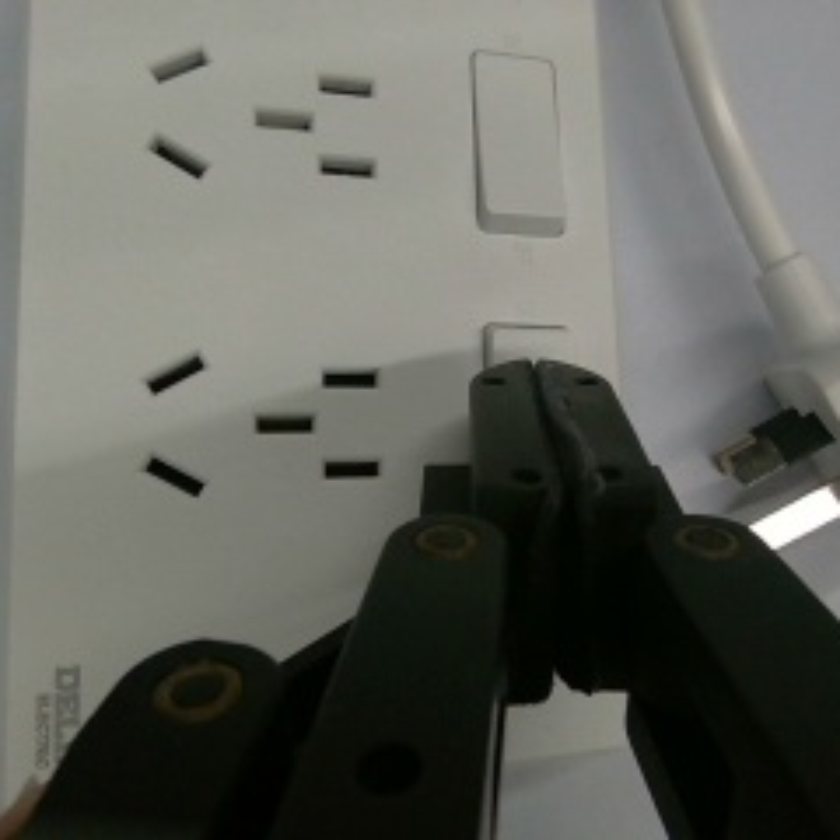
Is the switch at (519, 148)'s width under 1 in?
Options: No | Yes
Yes
